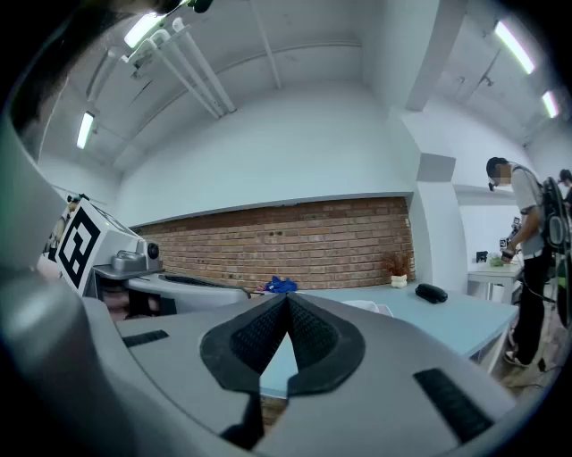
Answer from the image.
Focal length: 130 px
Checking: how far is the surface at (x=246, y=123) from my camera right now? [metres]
1.236 metres

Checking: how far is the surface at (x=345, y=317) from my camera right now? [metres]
0.067 metres

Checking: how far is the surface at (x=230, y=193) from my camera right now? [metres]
1.090 metres

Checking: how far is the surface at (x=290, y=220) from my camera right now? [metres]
1.074 metres

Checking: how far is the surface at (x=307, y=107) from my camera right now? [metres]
1.103 metres

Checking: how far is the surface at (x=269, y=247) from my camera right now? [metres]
1.068 metres

